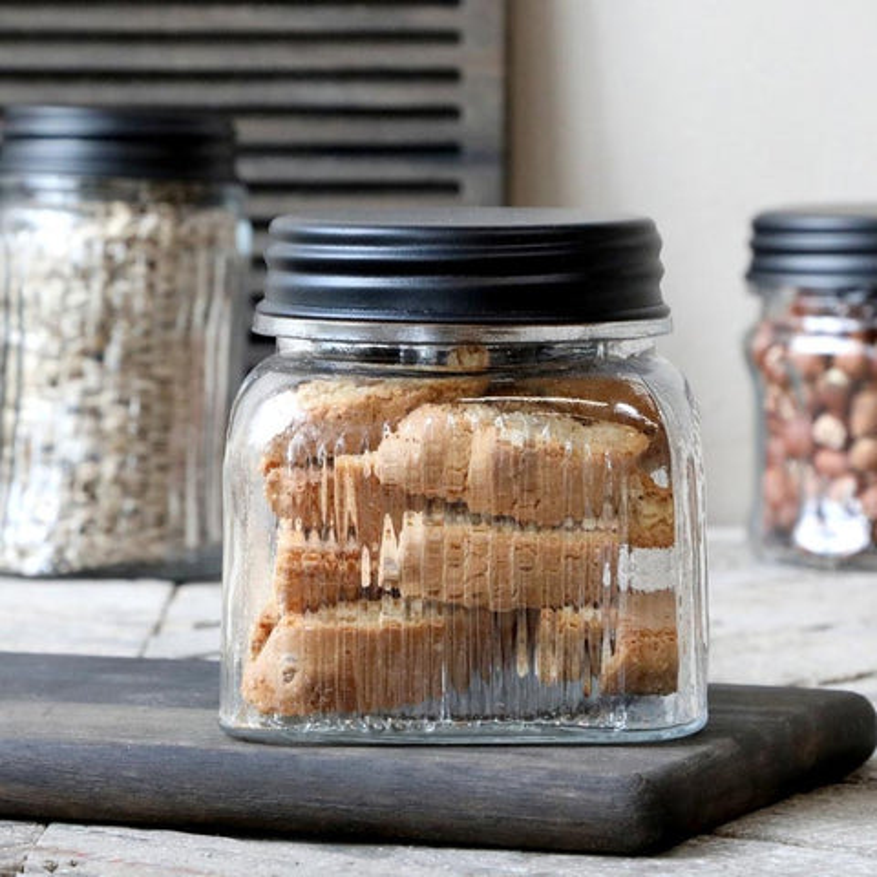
Is the breadth of the biscotti cookie near (510, 463) smaller than 0.057 meters?
yes

Find the true width of the jar with biscotti near (463, 486).
0.117 meters

Distance, the jar with biscotti near (463, 486) to the biscotti cookie near (510, 463)?
0.013 meters

